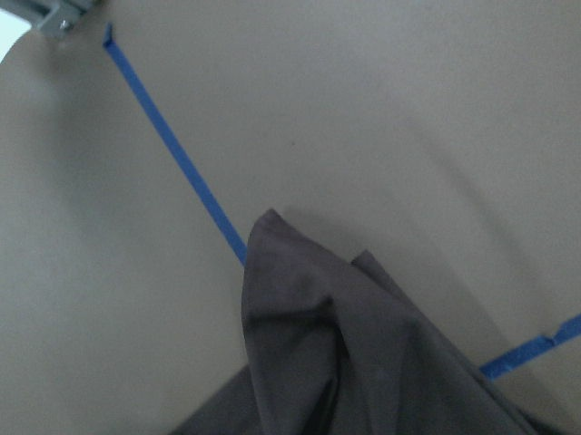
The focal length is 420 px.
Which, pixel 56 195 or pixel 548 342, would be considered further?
pixel 56 195

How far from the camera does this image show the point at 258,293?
276mm

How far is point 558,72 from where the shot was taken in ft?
0.788

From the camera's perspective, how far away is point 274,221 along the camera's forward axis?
11.19 inches

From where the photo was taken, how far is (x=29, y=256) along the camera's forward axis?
0.347 metres

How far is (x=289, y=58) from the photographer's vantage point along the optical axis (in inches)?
11.24

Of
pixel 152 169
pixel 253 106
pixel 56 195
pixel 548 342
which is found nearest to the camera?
pixel 548 342

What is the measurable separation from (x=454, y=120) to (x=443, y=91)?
2.0cm

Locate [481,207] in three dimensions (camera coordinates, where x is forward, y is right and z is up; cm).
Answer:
(24.9, 11.3, 0.5)

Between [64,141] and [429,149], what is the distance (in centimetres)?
28.0

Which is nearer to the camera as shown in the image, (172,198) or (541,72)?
(541,72)

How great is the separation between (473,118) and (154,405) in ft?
0.975

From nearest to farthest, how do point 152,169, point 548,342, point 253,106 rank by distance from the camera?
point 548,342, point 253,106, point 152,169

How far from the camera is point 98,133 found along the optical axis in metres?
0.329

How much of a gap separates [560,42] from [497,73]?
3.7 centimetres

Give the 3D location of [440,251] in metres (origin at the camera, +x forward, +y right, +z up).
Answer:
(0.255, 0.091, -0.022)

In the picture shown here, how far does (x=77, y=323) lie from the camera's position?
33.3 centimetres

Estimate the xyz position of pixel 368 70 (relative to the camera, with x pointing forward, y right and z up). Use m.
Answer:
(0.270, 0.049, 0.094)

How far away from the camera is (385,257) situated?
0.266 metres

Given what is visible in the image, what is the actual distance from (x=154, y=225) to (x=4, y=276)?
0.502 ft

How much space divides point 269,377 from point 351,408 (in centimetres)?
5.5

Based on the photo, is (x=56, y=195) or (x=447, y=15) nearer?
(x=447, y=15)

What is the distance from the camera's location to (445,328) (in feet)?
0.834
